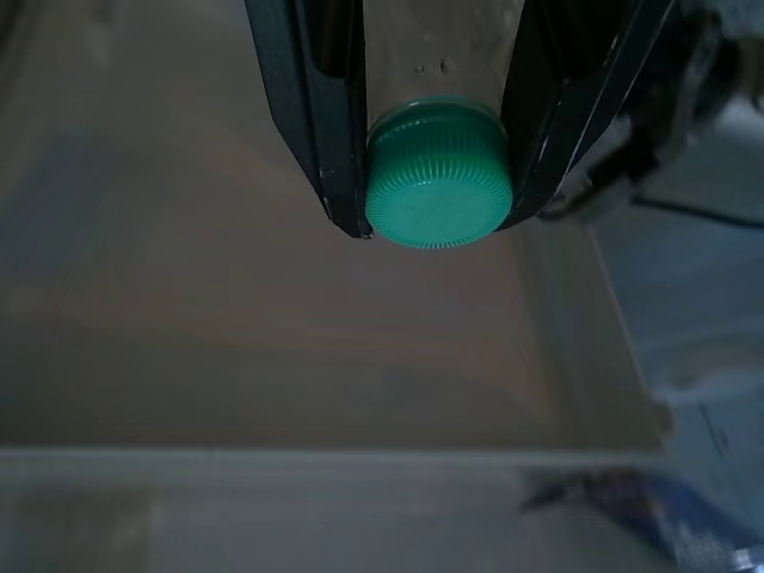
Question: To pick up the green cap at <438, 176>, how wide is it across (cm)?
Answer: 2.4cm

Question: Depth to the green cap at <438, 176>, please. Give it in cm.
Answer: 7.8cm

